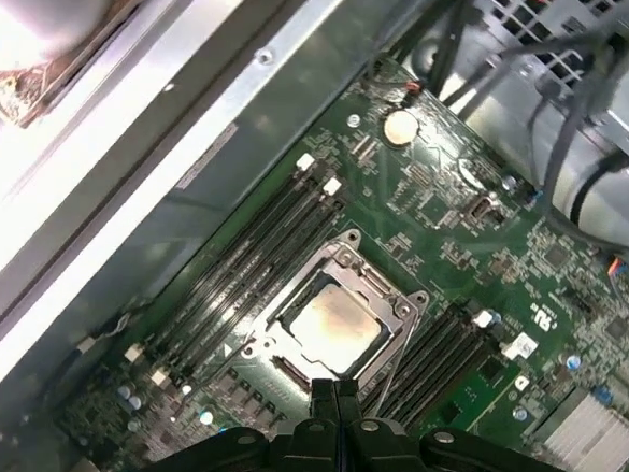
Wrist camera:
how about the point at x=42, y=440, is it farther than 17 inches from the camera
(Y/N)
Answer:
N.
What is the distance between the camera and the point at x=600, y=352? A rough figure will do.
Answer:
About 10 inches.
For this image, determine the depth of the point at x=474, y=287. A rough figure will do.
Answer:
About 10 inches.
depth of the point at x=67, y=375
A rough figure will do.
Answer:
About 8 inches.
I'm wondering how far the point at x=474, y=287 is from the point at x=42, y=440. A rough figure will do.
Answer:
About 10 inches.
